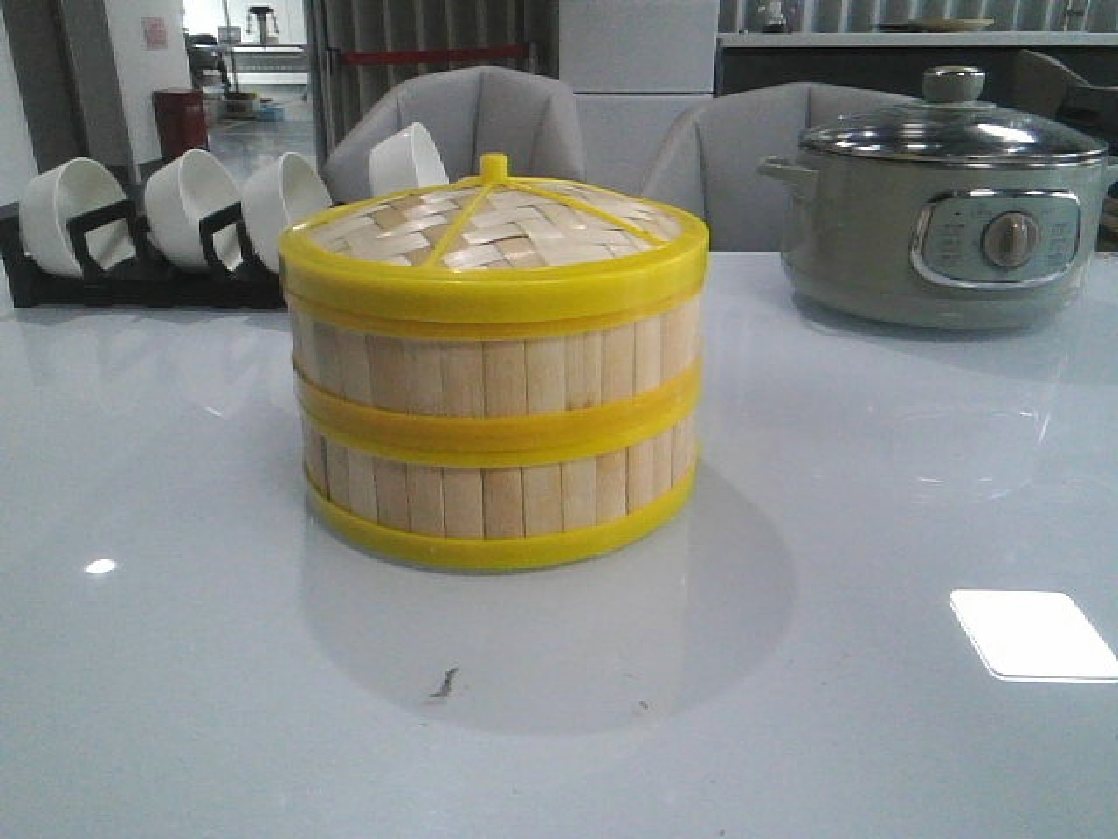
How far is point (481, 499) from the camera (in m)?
0.387
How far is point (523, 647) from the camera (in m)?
0.358
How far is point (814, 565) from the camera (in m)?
0.411
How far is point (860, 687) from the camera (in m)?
0.334
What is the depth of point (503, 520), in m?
0.390
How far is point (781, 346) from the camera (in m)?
0.684
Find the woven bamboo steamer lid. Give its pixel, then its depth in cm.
(493, 249), 37.8 cm
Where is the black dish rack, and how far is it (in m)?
(119, 264), 0.847 m
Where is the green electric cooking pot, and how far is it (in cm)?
(956, 210), 62.8 cm
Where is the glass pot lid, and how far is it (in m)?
(954, 121), 0.696 m
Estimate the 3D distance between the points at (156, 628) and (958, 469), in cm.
42.7
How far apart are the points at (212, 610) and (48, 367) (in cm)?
37.2
